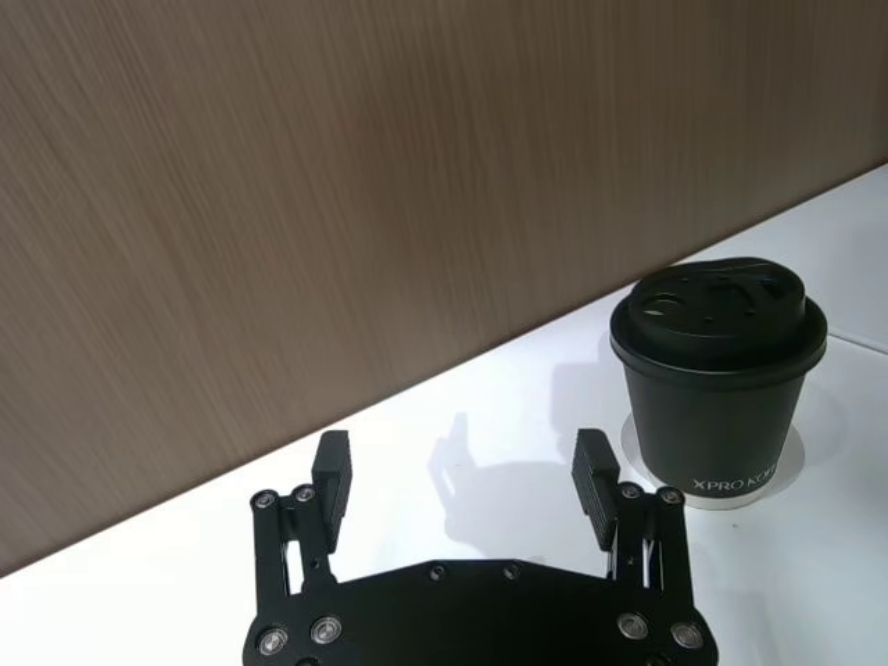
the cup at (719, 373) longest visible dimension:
11.6cm
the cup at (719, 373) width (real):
8.2cm
